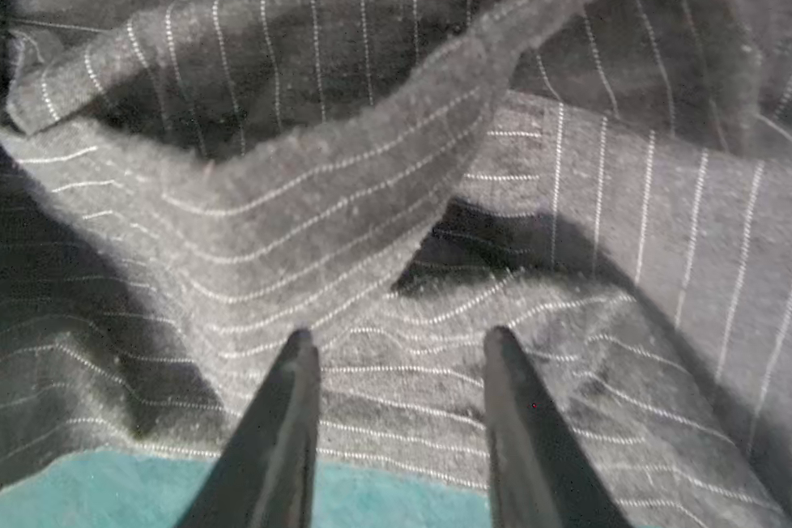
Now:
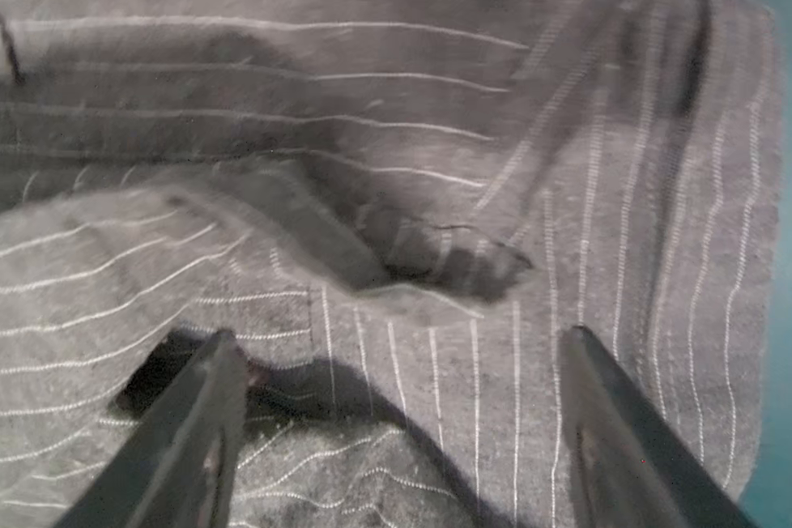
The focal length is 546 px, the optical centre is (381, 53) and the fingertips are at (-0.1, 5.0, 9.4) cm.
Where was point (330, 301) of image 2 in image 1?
[567, 146]
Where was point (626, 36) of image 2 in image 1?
out of view
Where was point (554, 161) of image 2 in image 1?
out of view
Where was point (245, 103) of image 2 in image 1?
out of view
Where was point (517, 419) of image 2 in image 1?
out of view
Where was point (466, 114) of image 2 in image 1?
out of view
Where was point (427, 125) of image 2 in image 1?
out of view
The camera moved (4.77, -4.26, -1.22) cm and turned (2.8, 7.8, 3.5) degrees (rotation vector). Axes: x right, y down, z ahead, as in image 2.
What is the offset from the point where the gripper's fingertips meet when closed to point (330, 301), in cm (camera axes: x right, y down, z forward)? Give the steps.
In image 1: (567, 146)
Lens distortion: small
Without the rotation = (567, 146) rotated by (-2.8, -7.8, -3.5) degrees = (494, 161)
Disparity in x = 494 - 330 = 164 px
Pixels from centre = 494 - 381 = 113 px
Depth = (focal length · move right - pixels from centre · move ahead) / disparity = (546 · 4.77 - 113 · (-1.22)) / 164 = (2604.42 - (-137.86)) / 164 = 2742.28 / 164 = 16.7 cm
Right of the camera ≈ -1.6 cm
Down from the camera ≈ 7.1 cm
Offset = (right, down, depth) - fingertips = (-1.6, 7.1, 16.7) - (-0.1, 5.0, 9.4) = (-1.5, 2.1, 7.3) cm
Between the fingers? no
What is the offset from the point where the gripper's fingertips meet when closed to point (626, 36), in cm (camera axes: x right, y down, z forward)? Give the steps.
In image 1: out of view, so can't triangulate
Estimated depth ≈ 13.1 cm
Right of the camera = (x - centre x) · depth / focal length = (626 - 381) · 13.1 / 546 = 5.9 cm
Down from the camera = (y - centre y) · depth / focal length = (36 - 53) · 13.1 / 546 = -0.4 cm
Offset = (right, down, depth) - fingertips = (5.9, -0.4, 13.1) - (-0.1, 5.0, 9.4) = (6.0, -5.4, 3.7) cm
Between the fingers? no
